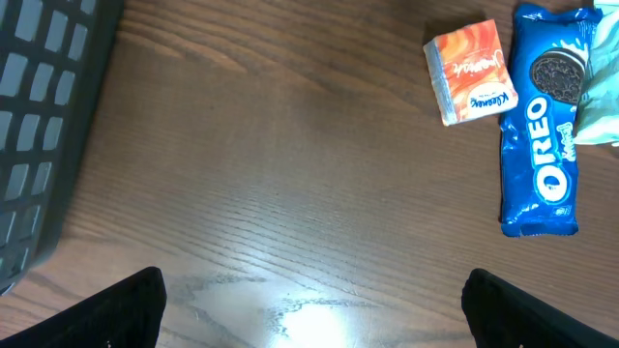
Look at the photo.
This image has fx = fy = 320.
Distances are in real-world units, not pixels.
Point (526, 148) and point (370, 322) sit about 21 cm from each other.
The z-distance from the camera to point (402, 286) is 29 cm.
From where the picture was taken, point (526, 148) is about 26 cm away.
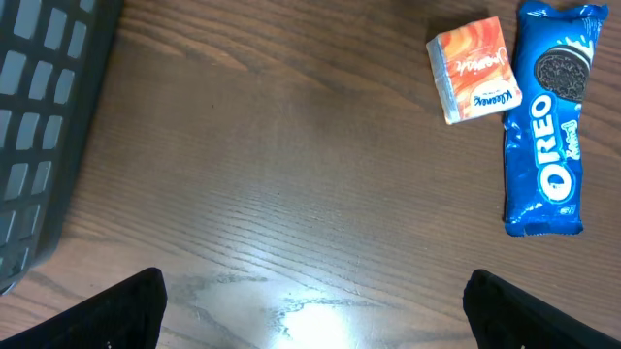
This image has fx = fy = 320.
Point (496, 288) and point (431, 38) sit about 25 cm from each other.
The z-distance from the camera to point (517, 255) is 29 cm.
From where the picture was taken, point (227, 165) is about 29 cm away.
